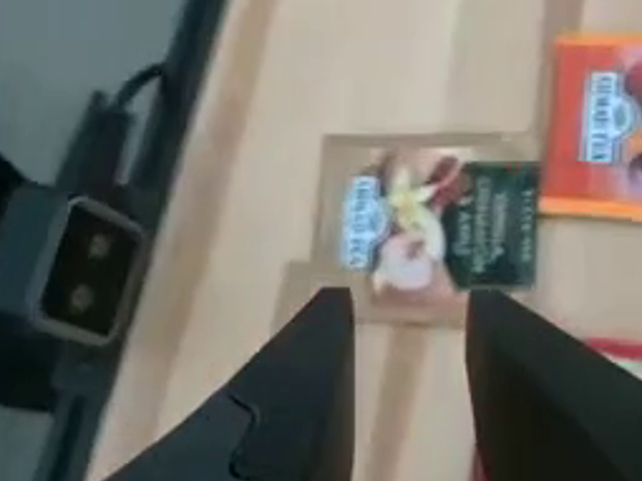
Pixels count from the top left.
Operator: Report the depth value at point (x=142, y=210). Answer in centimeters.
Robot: The camera is separated from point (x=142, y=210) by 30.4 cm.
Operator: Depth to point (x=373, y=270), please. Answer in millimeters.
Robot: Point (x=373, y=270) is at a depth of 274 mm.
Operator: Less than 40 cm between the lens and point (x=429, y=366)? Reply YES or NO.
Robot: YES
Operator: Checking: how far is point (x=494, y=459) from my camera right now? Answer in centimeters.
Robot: The estimated depth of point (x=494, y=459) from the camera is 9.5 cm.
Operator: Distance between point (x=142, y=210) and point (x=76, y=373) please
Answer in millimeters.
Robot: The real-world distance between point (x=142, y=210) and point (x=76, y=373) is approximately 63 mm.
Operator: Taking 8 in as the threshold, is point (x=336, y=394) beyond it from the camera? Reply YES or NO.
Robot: NO
